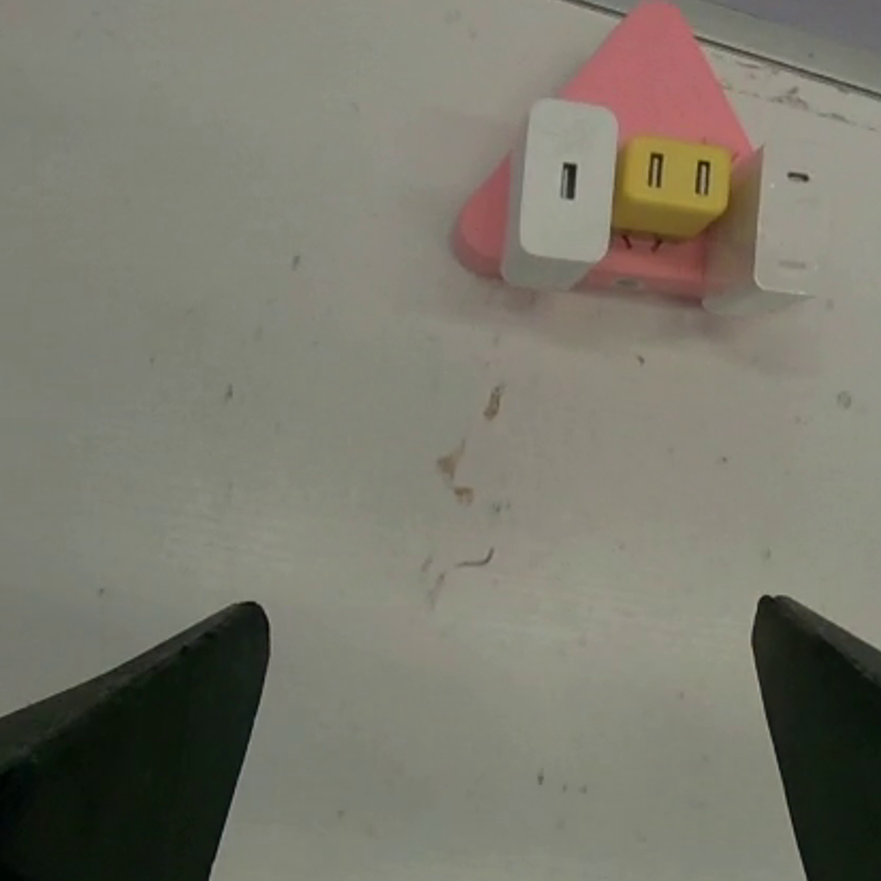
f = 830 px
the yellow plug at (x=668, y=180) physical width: 41 mm
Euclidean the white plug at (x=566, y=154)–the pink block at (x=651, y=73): 84 mm
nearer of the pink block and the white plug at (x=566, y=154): the white plug
